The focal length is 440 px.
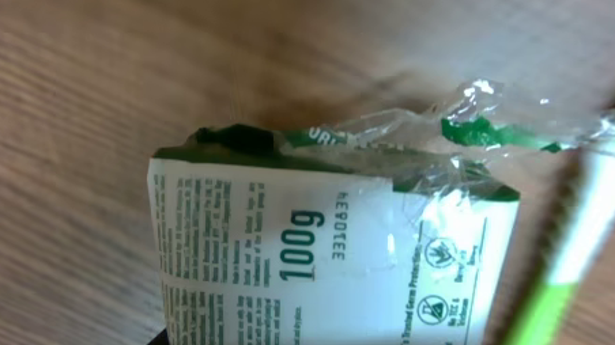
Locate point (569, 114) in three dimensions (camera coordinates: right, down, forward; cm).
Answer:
(6.5, -1.4, 10.9)

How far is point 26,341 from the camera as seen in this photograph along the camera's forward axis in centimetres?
13.0

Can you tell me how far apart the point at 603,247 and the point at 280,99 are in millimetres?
94

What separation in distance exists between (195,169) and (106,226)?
0.070m

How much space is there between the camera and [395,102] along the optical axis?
11.0 centimetres

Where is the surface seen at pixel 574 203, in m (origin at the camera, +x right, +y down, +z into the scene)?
(0.069, 0.008, 0.111)

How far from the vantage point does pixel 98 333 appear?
128mm

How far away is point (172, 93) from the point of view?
112mm

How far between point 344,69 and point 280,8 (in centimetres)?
2.1

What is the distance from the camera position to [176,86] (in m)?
0.112

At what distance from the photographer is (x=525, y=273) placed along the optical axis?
0.118 m

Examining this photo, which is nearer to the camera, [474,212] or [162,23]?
[474,212]

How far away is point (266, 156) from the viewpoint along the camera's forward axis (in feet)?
0.229

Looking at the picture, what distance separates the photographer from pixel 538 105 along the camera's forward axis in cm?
10.9

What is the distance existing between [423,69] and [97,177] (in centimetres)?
8.9

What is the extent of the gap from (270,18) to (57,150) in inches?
2.56

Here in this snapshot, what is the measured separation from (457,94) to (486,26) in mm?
17

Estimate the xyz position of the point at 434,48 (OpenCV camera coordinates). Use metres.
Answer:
(0.031, -0.030, 0.107)

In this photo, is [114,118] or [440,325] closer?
[440,325]

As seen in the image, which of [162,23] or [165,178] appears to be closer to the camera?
[165,178]

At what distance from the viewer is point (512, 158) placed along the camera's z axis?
0.366 feet
